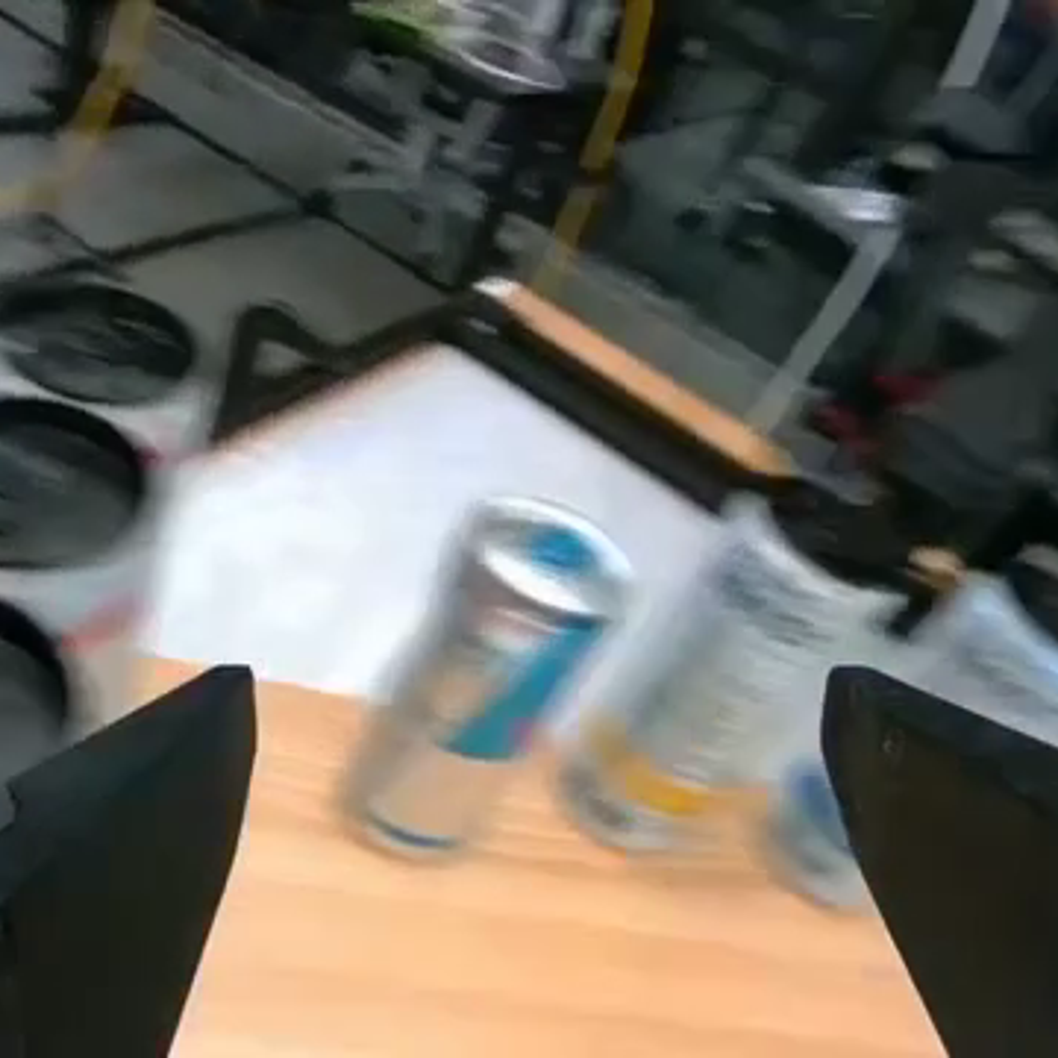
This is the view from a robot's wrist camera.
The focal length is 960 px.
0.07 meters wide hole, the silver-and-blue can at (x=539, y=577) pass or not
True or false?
True
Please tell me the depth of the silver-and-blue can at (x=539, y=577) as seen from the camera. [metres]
Approximately 0.272 meters
